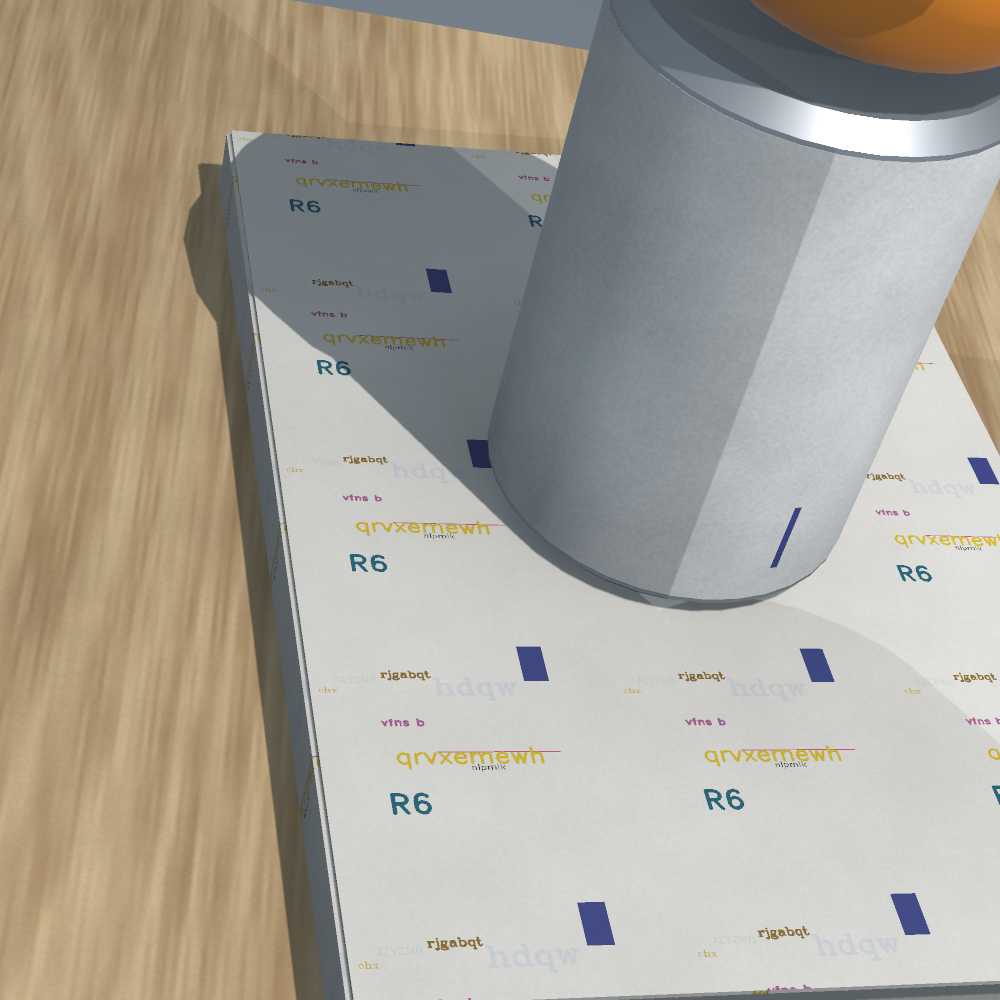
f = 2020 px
> Distance of the spot at (437, 501) from the lens?
[A] 63cm
[B] 39cm
[C] 101cm
[D] 162cm
[B] 39cm
> checking depth order, the spot at (999, 643) or the spot at (636, 238) nearer the camera?
[A] the spot at (636, 238)
[B] the spot at (999, 643)
[A] the spot at (636, 238)
> What depth does the camera see the spot at (292, 586) at?
[A] 19cm
[B] 37cm
[B] 37cm
